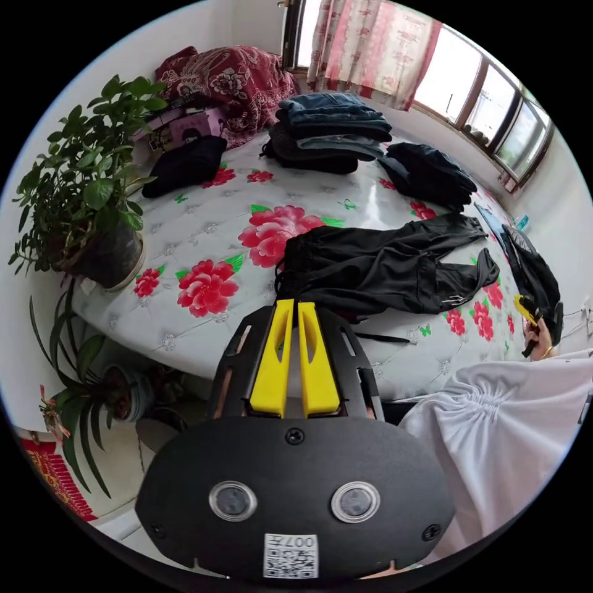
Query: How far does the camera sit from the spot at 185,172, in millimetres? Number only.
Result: 427
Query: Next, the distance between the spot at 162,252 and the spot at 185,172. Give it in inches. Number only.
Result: 12.5
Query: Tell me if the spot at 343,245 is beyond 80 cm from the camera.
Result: No.
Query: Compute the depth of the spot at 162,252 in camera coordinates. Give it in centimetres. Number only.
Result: 37.7
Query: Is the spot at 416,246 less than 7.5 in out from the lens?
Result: No.
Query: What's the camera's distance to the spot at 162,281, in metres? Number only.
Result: 0.345
